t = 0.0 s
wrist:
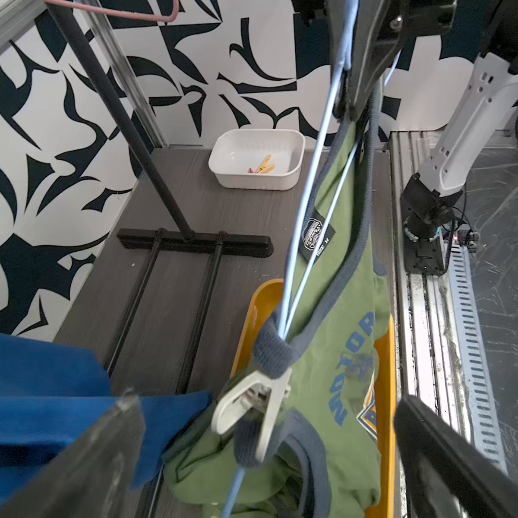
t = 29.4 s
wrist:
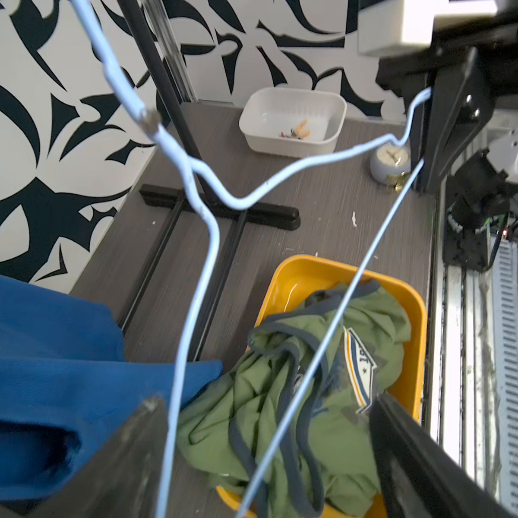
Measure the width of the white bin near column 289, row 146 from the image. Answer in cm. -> 24.9cm
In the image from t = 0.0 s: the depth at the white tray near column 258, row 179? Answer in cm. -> 73.2cm
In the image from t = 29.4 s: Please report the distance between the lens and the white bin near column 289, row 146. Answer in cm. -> 67.4cm
